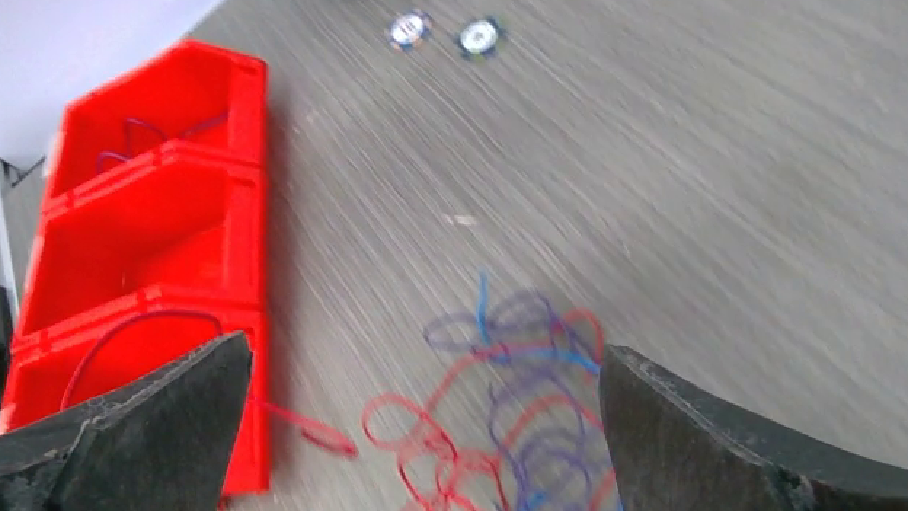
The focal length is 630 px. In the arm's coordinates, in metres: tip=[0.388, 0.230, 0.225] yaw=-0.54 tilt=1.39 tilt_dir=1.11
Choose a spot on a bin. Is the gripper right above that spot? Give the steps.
Bin: at (150, 230)
Spot straight below the gripper: (586, 496)
Offset right in the image ≈ -0.324 m
Offset up in the image ≈ 0.224 m
Image right, in the arm's axes = (cos(yaw), sin(yaw)) = (cos(-0.54), sin(-0.54)) = (0.858, -0.514)
Image up, in the arm's axes = (-sin(yaw), cos(yaw)) = (0.514, 0.858)
Move = offset right × image right + offset up × image up = -0.324 × (0.858, -0.514) + 0.224 × (0.514, 0.858) = (-0.163, 0.359) m
Target = tip + move = (0.388, 0.230) + (-0.163, 0.359) = (0.225, 0.589) m
Length of the move = √((-0.163)² + 0.359²) = 0.394 m
Lined up (within 0.02 m)? 0.394 ≥ 0.02, so no
